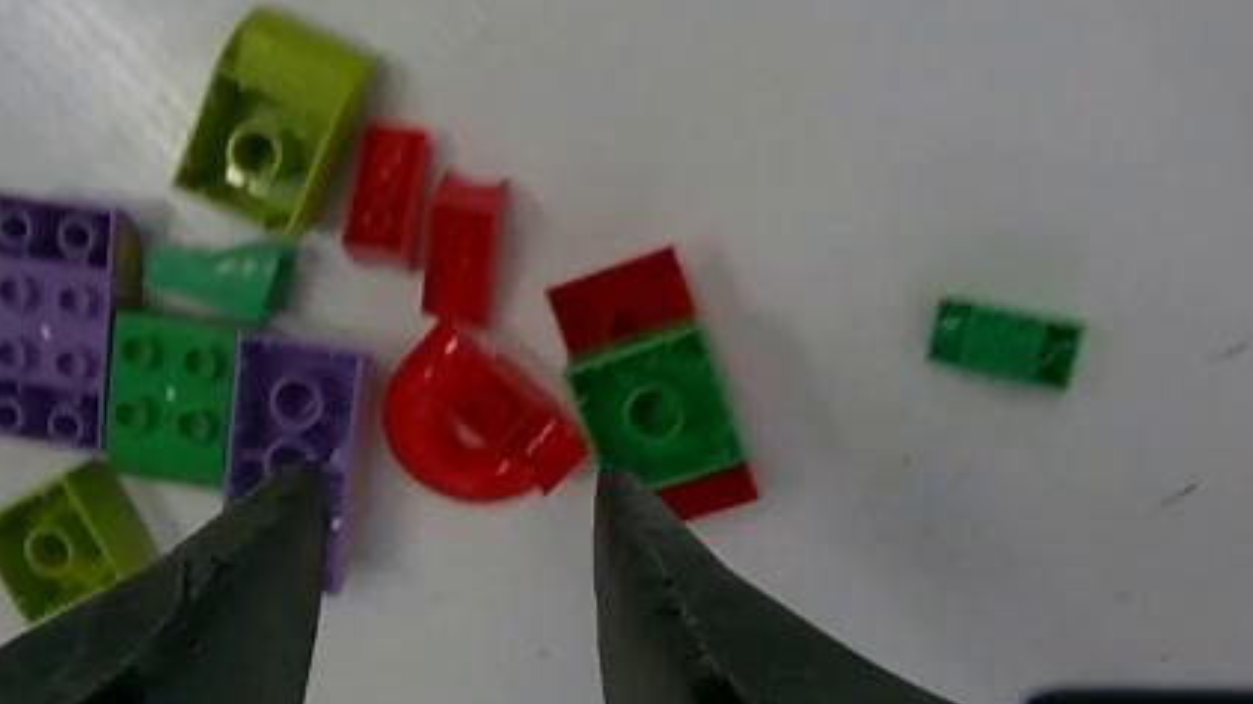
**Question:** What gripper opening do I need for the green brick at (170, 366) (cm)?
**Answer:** 3.1 cm

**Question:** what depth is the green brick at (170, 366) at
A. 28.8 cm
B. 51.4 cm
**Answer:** A. 28.8 cm

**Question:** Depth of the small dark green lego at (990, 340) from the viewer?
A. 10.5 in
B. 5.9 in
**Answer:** A. 10.5 in

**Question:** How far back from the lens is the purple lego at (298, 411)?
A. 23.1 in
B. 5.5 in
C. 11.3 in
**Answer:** C. 11.3 in

